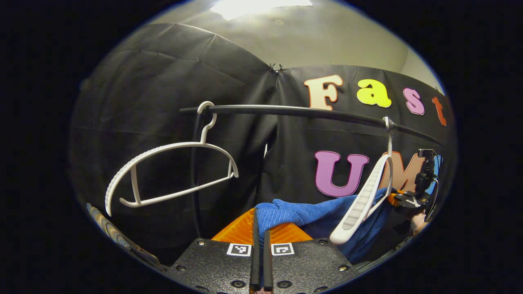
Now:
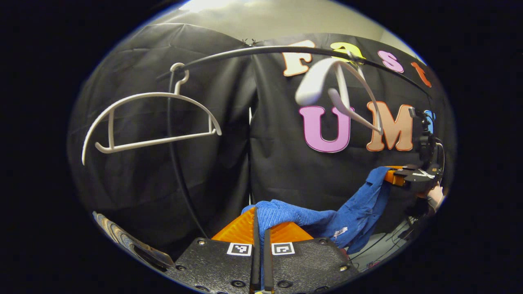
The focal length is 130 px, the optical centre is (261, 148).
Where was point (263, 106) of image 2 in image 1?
[280, 144]
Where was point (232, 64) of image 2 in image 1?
[257, 92]
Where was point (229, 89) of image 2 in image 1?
[251, 121]
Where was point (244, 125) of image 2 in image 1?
[259, 159]
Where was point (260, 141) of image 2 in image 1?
[271, 177]
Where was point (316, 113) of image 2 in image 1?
[331, 159]
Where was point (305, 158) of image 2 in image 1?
[311, 199]
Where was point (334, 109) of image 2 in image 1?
[349, 157]
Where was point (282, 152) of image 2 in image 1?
[291, 191]
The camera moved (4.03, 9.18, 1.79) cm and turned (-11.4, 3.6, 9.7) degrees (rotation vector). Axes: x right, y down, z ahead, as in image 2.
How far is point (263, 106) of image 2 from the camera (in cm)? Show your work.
In image 1: (280, 144)
Lens distortion: too large to triangulate
Depth by eye ≈ 88.3 cm
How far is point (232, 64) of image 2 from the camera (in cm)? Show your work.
In image 1: (257, 92)
Lens distortion: too large to triangulate
Depth by eye ≈ 72.1 cm
